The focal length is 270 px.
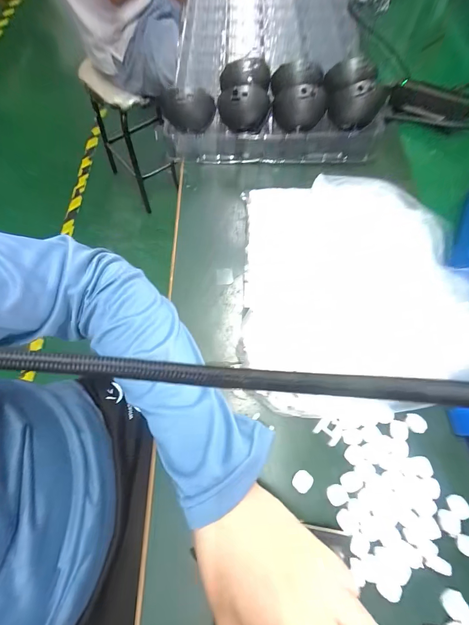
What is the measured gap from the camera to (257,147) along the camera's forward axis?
1.316ft

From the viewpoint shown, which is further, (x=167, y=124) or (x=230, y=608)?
(x=167, y=124)

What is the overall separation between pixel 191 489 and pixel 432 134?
637 millimetres

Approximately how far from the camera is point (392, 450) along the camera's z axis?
257mm

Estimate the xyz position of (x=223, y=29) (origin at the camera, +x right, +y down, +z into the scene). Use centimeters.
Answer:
(-2.0, -53.4, 51.6)

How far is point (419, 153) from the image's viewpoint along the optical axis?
506 mm

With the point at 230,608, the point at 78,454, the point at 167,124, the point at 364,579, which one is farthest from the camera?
the point at 167,124

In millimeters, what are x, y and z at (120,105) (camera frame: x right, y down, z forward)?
(-433, -788, 1039)

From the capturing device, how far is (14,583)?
24.0cm

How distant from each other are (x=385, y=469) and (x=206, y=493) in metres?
0.17

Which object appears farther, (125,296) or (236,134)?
(236,134)

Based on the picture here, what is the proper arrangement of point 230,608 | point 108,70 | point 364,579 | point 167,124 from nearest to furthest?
point 230,608
point 364,579
point 167,124
point 108,70

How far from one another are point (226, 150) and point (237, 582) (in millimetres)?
479

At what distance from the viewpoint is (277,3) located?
22.79 inches

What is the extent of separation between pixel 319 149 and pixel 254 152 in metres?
0.09

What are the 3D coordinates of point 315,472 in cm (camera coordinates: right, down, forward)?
(7.4, 14.7, 25.1)

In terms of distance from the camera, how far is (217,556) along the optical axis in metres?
0.19

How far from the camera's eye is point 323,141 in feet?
1.27

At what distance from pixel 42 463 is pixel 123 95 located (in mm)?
1246

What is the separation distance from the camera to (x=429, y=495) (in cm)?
24.3

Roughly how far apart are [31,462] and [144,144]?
1507 millimetres

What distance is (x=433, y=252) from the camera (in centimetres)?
27.6

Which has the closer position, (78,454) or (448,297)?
(448,297)
